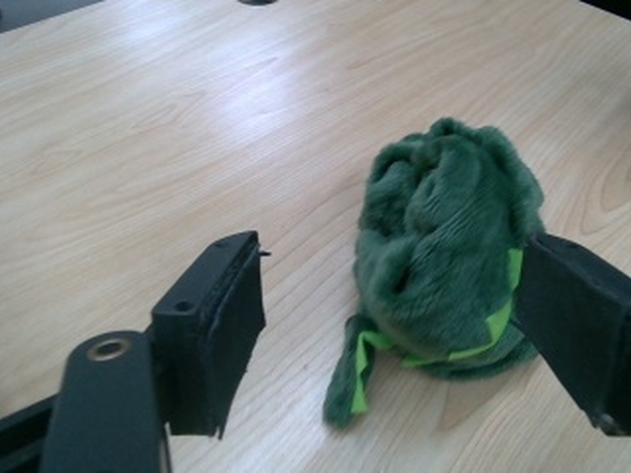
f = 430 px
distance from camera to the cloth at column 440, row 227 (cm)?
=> 16.0
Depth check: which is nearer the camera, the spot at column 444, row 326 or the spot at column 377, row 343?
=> spot at column 444, row 326
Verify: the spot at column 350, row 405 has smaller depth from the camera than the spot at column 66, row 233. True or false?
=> True
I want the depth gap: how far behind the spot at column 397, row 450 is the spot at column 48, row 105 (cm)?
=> 14.5
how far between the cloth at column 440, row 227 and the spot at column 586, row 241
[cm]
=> 14.5
